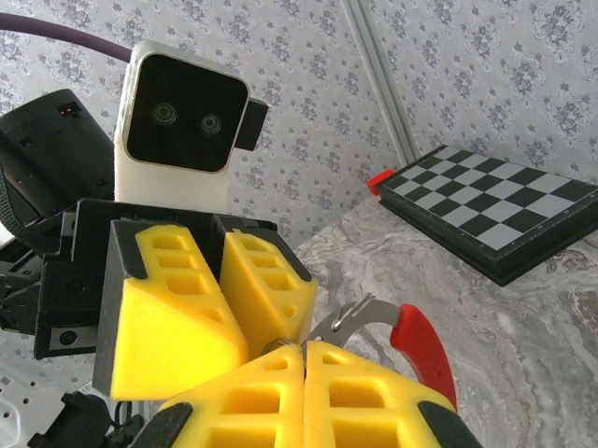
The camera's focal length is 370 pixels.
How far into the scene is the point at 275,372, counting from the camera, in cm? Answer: In this image, the depth of the point at 275,372 is roughly 7.5cm.
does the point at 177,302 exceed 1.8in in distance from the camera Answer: Yep.
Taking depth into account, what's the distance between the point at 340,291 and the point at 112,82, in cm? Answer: The segment joining the point at 340,291 and the point at 112,82 has a length of 52.5cm.
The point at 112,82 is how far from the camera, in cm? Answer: Measured from the camera, the point at 112,82 is 62.1cm away.
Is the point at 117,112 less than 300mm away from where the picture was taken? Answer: Nope.
